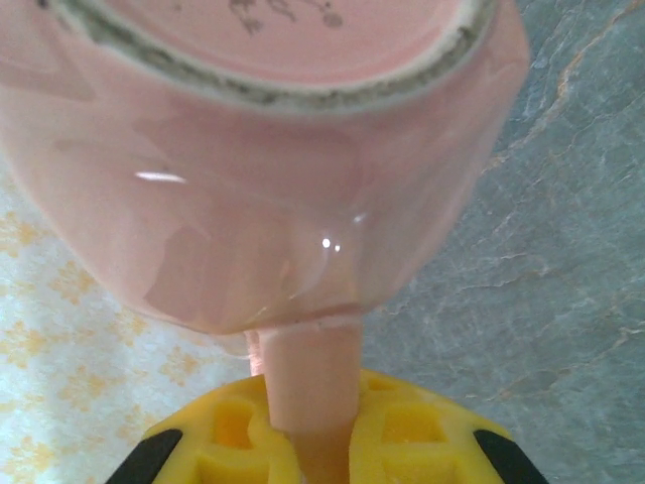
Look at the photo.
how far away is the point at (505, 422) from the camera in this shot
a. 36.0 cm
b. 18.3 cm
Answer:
a
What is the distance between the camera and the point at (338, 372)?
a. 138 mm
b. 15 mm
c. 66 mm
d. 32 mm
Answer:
c
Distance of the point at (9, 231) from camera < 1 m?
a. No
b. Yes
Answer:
b
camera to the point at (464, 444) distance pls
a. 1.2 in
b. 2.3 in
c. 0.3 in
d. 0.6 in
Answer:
b
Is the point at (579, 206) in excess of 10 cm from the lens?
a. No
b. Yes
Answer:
b
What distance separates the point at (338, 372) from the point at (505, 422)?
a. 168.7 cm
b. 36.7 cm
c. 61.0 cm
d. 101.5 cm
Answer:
b
